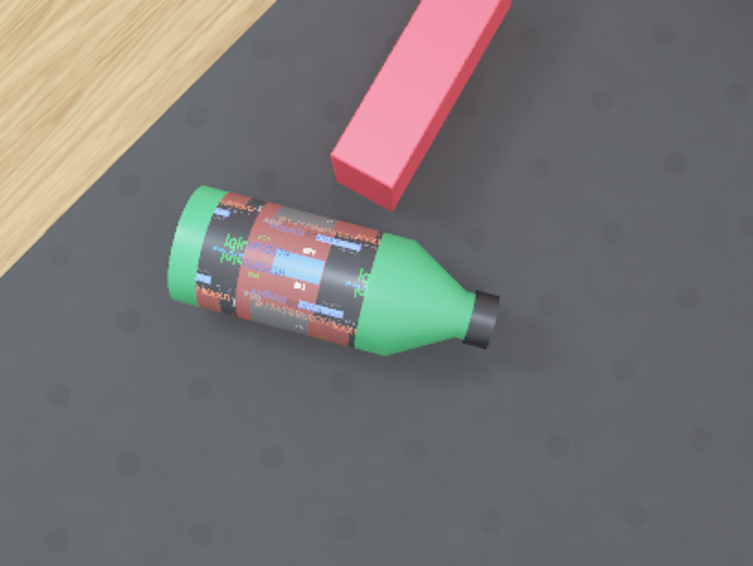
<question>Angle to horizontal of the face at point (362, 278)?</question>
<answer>1°</answer>
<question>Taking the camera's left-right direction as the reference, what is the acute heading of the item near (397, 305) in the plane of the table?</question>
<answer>15°</answer>
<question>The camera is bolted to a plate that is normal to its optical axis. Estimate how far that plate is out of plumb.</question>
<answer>81°</answer>
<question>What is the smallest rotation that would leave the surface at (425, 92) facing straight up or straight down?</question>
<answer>0°</answer>
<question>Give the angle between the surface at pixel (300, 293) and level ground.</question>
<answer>27°</answer>
